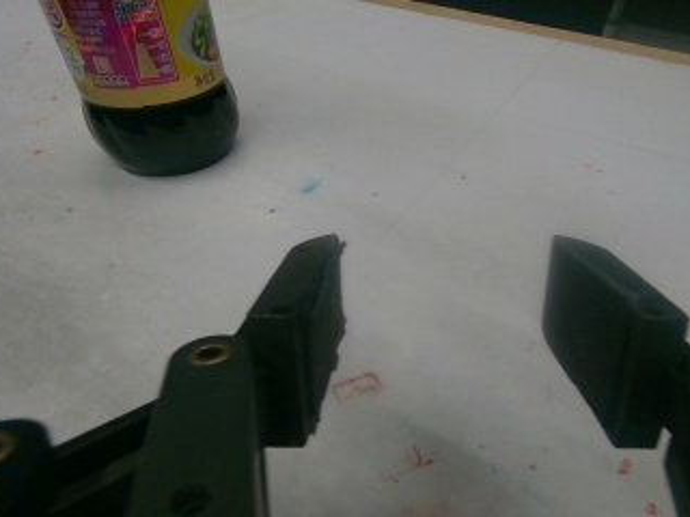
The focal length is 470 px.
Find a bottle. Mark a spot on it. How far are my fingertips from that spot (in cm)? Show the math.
Where the fingertips would meet: pixel (443, 285), depth ≈ 11.2 cm
Bottle: pixel (149, 82), depth ≈ 18.4 cm
Forward = object depth - fingertip depth = 18.4 - 11.2 = 7.2 cm
Right of the fingertips ≈ -11.0 cm
Down from the fingertips ≈ -7.6 cm
Straight-line distance = √(forward² + right² + down²) = √(7.2² + (-11.0)² + (-7.6)²) = 15.2 cm
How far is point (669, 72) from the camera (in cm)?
33.8
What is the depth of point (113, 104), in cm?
18.7
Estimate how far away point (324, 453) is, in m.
0.123
